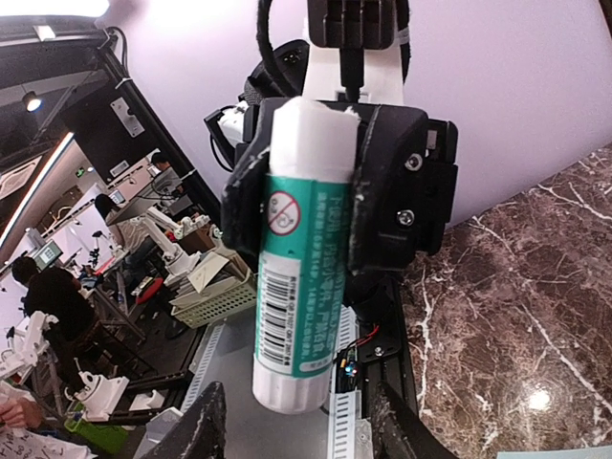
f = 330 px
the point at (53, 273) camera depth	203.1 centimeters.
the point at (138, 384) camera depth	74.6 centimeters.
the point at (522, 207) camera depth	52.4 centimeters.
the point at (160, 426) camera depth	55.2 centimeters.
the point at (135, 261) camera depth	309.6 centimeters.
